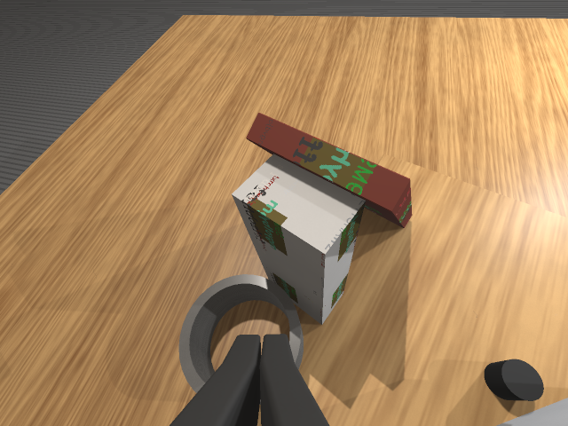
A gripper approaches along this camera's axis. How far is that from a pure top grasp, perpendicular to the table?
34 deg
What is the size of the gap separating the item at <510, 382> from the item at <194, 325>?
14.1cm
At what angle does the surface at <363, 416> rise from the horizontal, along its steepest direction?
0 deg
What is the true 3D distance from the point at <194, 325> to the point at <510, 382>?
23.0cm
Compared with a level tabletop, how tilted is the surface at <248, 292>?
90 deg
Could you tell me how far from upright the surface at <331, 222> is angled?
90 deg
